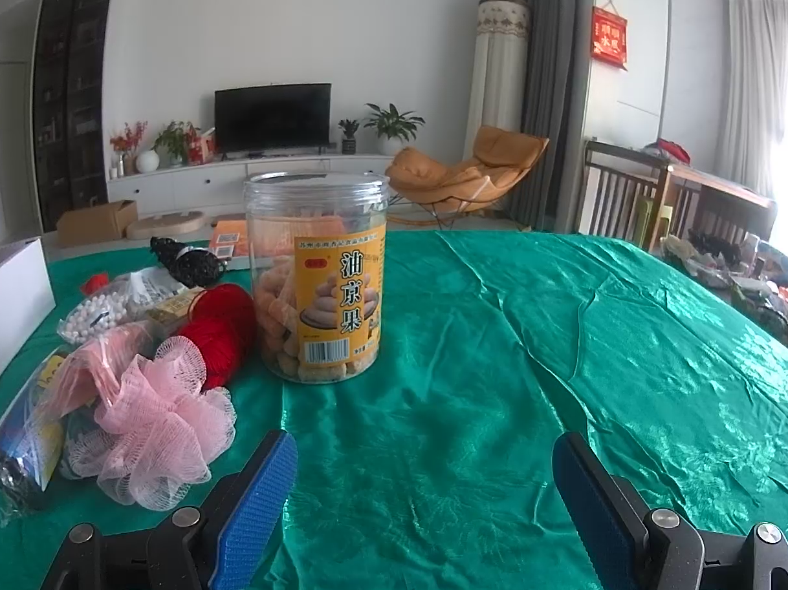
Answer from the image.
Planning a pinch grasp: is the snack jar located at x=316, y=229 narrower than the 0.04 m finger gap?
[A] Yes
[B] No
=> B
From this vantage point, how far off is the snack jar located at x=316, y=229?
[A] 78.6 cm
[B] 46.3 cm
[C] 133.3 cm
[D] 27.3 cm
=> D
